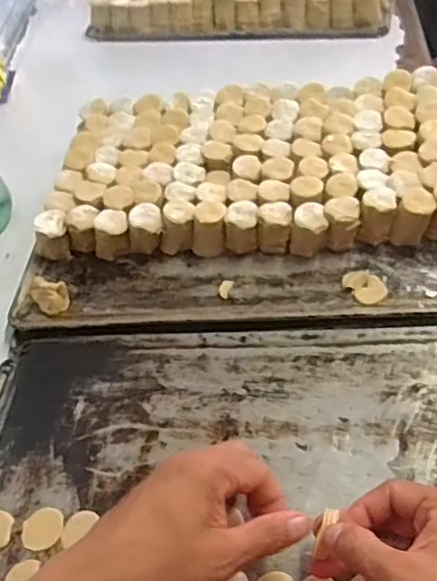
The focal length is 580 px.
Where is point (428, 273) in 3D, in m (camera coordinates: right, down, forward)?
(0.191, -0.015, 0.520)

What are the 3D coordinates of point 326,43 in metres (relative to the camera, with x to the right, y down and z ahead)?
(0.151, -0.332, 0.855)

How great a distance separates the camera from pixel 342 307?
0.51m

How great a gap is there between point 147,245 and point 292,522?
0.35 metres

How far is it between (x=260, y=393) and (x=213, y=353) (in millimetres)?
61

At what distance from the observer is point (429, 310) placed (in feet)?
1.59

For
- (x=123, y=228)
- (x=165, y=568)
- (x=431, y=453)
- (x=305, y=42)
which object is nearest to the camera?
(x=165, y=568)

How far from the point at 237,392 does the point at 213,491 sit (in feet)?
0.52

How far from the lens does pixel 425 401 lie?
1.401 ft

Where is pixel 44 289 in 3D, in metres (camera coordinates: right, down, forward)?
(-0.162, 0.002, 0.572)

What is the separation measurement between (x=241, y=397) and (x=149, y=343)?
10.7cm

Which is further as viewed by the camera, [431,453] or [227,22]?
[227,22]

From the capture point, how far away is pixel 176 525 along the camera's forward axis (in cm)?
30.2

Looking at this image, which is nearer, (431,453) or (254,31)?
(431,453)

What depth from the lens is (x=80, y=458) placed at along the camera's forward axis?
1.508 ft

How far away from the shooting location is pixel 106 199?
61.9 centimetres

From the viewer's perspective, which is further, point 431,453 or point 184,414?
point 184,414

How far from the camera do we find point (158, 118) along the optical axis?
698mm

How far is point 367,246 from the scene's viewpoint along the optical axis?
563mm

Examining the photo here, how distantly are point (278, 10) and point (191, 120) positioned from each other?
31.5 cm

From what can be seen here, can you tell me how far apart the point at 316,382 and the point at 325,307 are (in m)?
0.08

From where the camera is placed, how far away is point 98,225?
59.3 cm

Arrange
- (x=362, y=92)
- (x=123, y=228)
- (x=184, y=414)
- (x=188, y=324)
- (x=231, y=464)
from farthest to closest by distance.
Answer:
(x=362, y=92), (x=123, y=228), (x=188, y=324), (x=184, y=414), (x=231, y=464)
